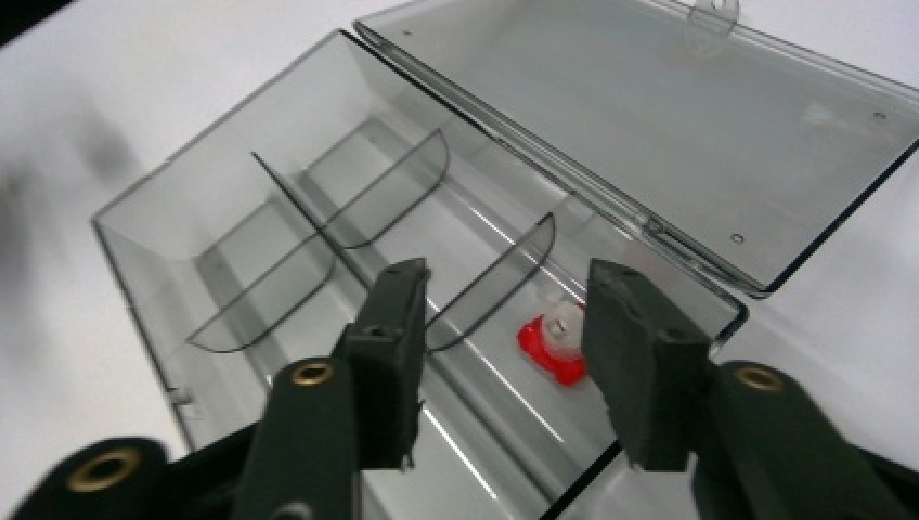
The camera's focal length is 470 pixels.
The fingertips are 5.4 centimetres off the table.
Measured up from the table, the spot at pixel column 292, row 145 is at 1.8 centimetres.
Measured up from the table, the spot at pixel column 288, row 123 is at 2.8 centimetres.
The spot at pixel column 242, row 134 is 3.8 centimetres above the table.
